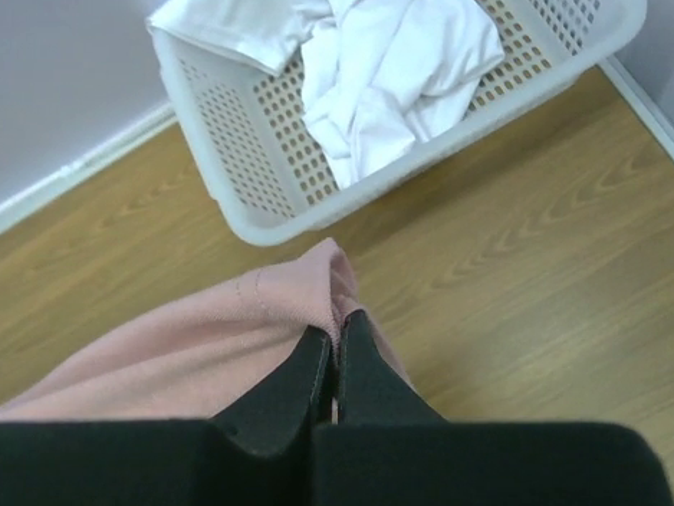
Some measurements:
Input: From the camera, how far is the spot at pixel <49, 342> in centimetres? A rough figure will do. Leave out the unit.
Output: 59
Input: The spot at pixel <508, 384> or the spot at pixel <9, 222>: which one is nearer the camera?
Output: spot at pixel <508, 384>
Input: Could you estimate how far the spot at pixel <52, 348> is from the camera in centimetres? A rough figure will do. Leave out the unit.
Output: 59
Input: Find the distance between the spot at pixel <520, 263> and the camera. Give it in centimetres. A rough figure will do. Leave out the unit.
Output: 46
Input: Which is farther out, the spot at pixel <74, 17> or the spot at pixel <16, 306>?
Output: spot at pixel <16, 306>
